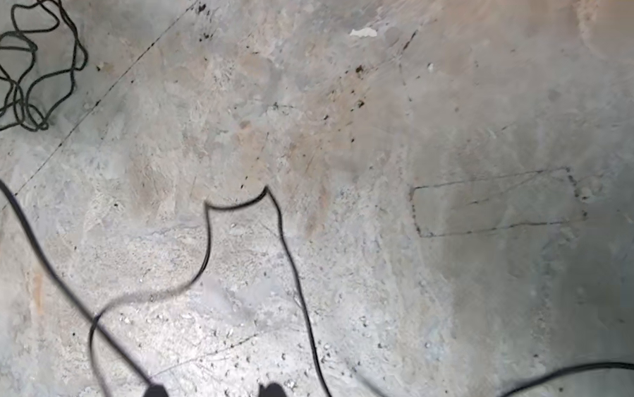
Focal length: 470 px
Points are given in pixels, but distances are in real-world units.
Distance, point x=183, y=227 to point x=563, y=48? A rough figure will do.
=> It comes to 17 cm.
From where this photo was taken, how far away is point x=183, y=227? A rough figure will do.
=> Point x=183, y=227 sits about 23 cm away.
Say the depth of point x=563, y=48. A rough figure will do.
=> Estimated at 20 cm.
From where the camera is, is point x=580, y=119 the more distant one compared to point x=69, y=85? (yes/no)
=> no
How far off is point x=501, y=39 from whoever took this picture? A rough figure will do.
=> It's about 20 cm away.
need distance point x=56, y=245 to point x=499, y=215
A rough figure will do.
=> Approximately 21 cm.
